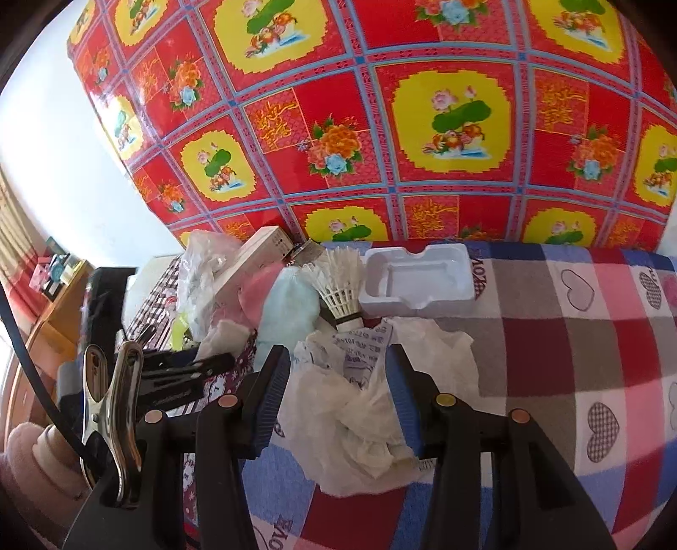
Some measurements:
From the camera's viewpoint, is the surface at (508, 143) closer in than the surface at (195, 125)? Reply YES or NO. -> YES.
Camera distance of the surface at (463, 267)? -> 24 cm.
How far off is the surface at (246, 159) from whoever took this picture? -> 28 cm.
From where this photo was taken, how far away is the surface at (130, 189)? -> 37 cm.
